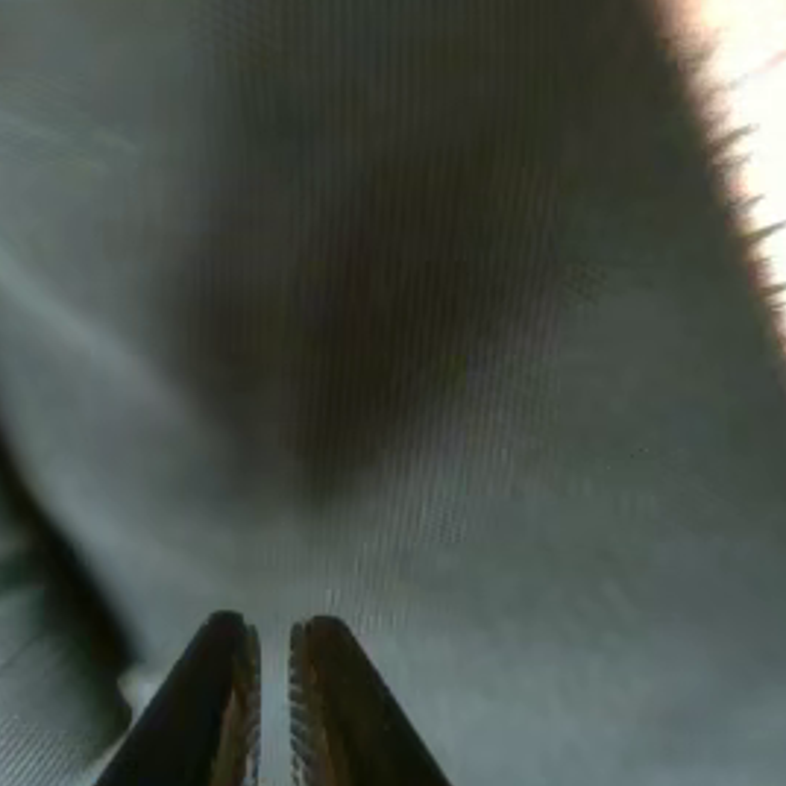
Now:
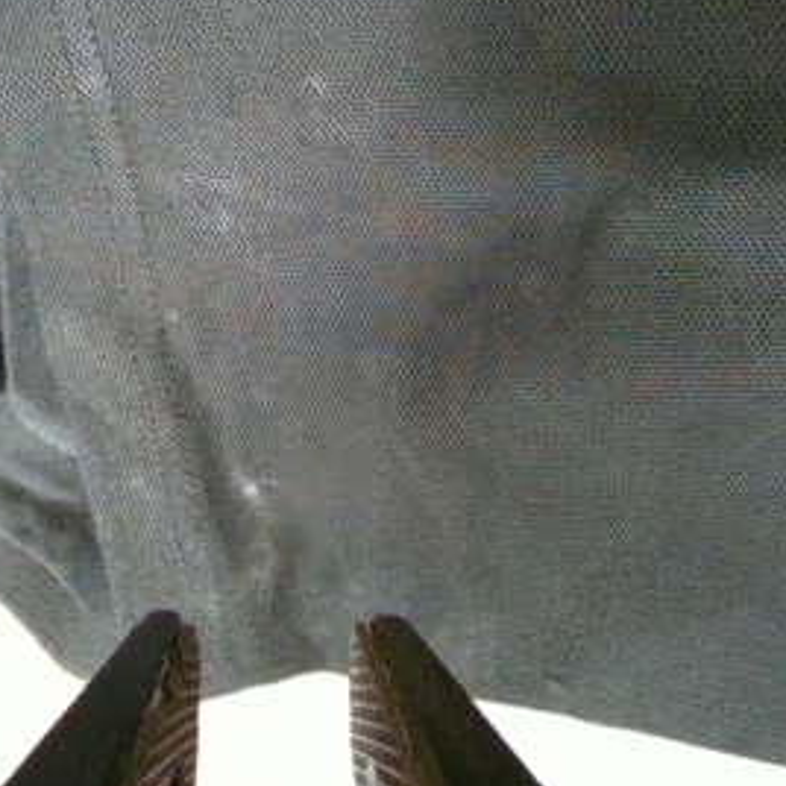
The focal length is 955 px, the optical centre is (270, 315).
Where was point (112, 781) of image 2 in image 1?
on the gripper
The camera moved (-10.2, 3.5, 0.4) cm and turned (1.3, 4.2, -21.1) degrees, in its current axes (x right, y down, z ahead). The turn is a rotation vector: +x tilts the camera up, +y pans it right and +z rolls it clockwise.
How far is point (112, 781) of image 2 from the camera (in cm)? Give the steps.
Same point in image 1: it moves with the camera, so can't triangulate
Depth ~ 6.1 cm
